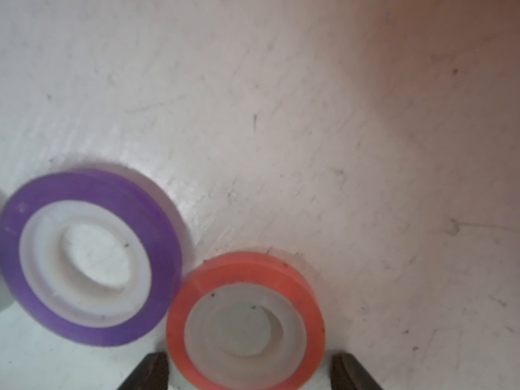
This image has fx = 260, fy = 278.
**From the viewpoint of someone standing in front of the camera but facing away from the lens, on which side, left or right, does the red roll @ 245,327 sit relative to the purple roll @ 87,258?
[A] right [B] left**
A

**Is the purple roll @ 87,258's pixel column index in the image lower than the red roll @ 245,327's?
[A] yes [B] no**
A

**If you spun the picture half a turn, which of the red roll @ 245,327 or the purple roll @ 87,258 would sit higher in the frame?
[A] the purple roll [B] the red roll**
B

